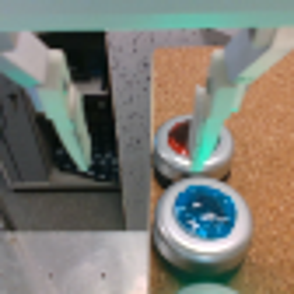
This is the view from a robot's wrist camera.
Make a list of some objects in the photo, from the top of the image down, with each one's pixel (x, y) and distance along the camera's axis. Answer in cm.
round silver tin: [169, 162], 28.9 cm
round silver tin: [201, 257], 23.2 cm

